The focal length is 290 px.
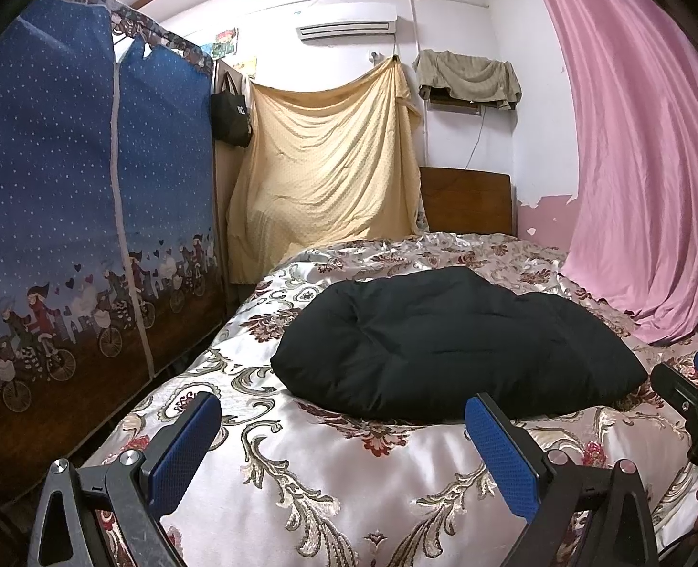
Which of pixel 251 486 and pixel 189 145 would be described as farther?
pixel 189 145

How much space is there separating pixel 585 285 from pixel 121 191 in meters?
1.55

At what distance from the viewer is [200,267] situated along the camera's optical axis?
1172 mm

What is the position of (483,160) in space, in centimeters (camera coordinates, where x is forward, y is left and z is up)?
(191.4, -101.1, 94.7)

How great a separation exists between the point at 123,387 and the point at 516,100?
2767mm

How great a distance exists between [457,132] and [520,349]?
2145mm

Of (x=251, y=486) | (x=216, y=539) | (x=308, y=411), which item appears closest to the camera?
(x=216, y=539)

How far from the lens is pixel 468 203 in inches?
76.54

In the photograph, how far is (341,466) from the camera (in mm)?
174

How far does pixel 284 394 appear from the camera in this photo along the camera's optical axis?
0.29 m

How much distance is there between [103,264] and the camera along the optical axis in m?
0.62

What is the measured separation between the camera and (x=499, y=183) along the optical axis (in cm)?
190.1

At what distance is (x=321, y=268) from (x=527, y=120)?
1.92m

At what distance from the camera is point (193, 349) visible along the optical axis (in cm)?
109.5

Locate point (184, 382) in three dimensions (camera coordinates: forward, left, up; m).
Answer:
(0.284, 0.190, -0.110)

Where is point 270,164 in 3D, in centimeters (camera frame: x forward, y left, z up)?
(164.3, 47.0, 73.0)

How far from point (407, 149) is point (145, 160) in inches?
64.33

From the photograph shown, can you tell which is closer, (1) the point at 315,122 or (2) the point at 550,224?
(2) the point at 550,224

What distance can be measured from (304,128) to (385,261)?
1.26m

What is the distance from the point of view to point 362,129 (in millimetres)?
1741

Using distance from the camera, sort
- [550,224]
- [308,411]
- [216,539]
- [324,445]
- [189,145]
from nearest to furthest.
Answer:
[216,539], [324,445], [308,411], [189,145], [550,224]

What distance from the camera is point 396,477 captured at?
0.17 meters
